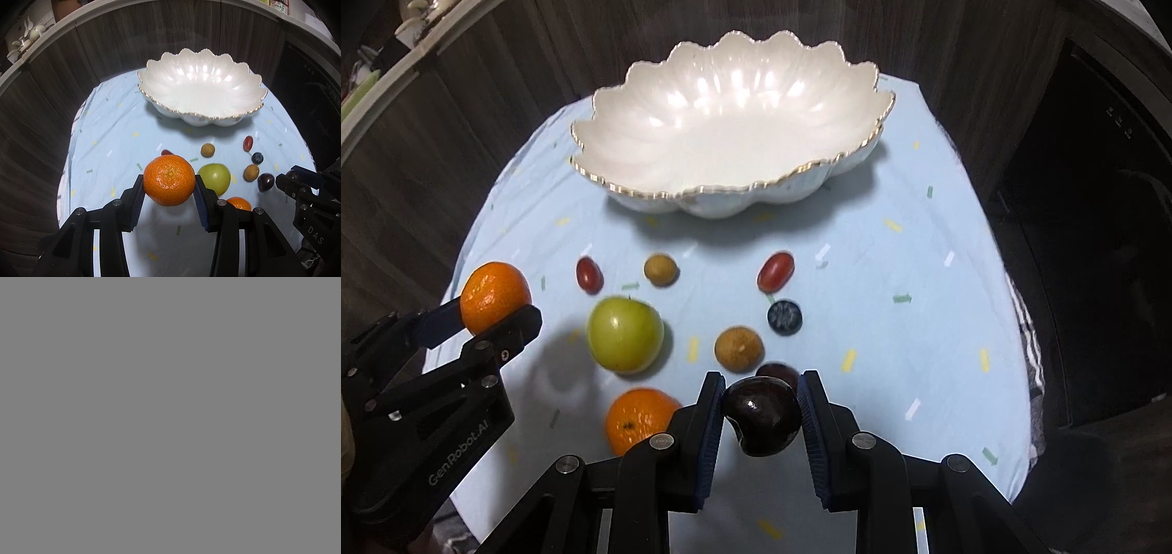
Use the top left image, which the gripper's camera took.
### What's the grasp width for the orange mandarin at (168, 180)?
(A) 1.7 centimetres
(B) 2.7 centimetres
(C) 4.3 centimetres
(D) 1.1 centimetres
(C)

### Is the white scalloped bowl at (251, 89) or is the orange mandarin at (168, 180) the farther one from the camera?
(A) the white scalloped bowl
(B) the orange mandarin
(A)

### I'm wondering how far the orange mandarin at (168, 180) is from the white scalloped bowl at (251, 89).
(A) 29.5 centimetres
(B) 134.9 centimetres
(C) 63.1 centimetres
(A)

